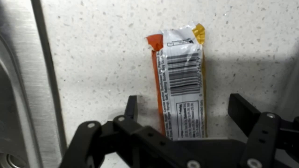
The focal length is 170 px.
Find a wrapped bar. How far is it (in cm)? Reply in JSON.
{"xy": [183, 89], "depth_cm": 13.3}
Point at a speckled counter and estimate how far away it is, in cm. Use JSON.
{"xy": [100, 65], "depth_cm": 15.8}
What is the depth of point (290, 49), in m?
0.147
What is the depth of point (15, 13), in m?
0.147
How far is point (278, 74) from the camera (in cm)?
15.3
